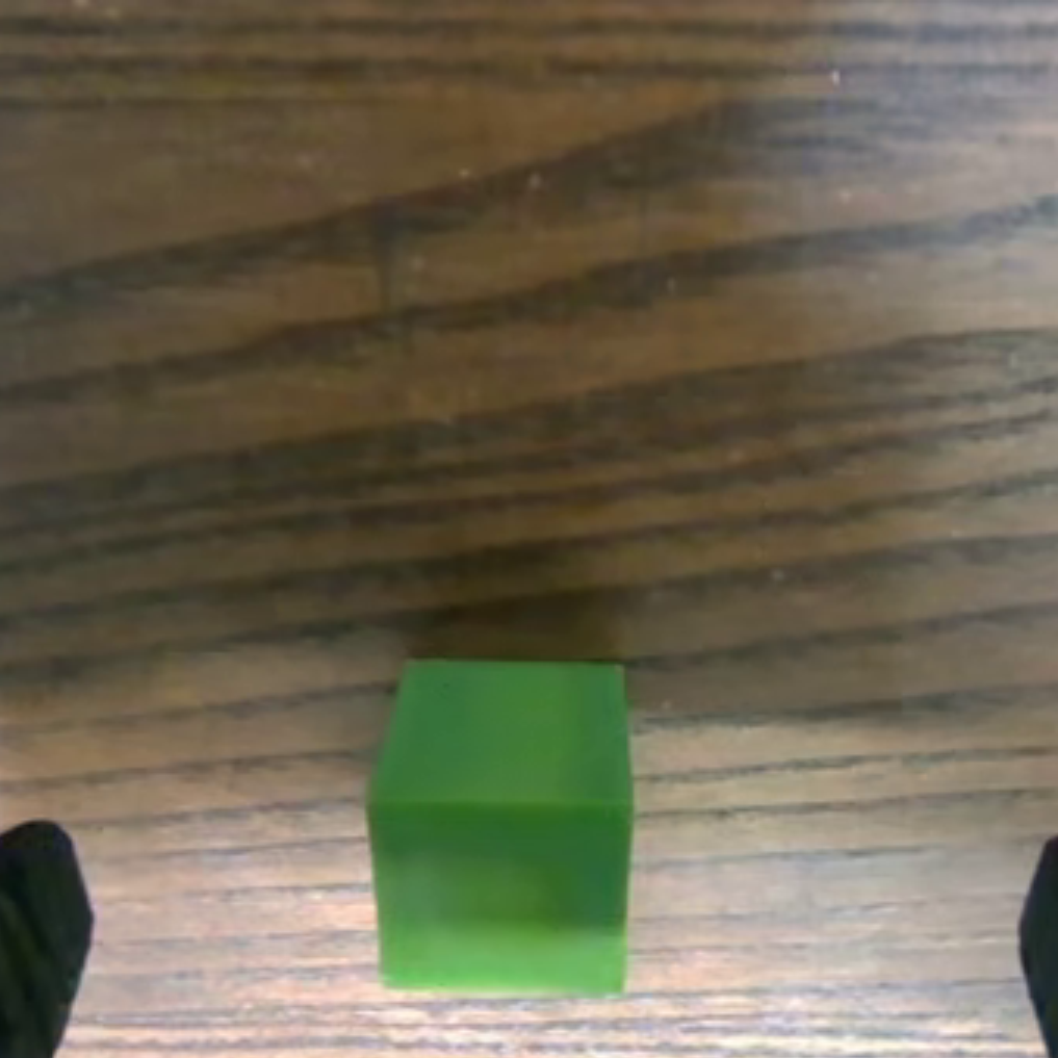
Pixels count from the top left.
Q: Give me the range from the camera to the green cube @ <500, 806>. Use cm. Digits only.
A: 10
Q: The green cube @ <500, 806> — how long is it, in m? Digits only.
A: 0.03
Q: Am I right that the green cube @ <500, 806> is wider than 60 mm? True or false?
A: false
